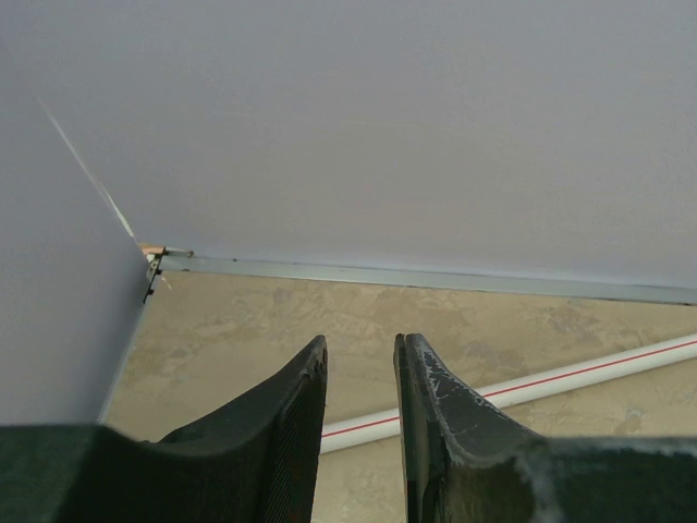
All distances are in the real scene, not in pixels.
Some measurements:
The direct distance between pixel (228, 292) and pixel (693, 58) works out to 0.512 metres.
In this image, the depth of pixel (374, 218) is roughly 0.516 metres.
The distance between the camera and pixel (254, 50) comes out to 0.368 metres.
From the lens, pixel (692, 398) is about 0.476 metres away.
From the camera's viewpoint, the farther of pixel (228, 120) and pixel (93, 195) is pixel (93, 195).
Relative to the camera, pixel (693, 58) sits at a depth of 0.320 metres.
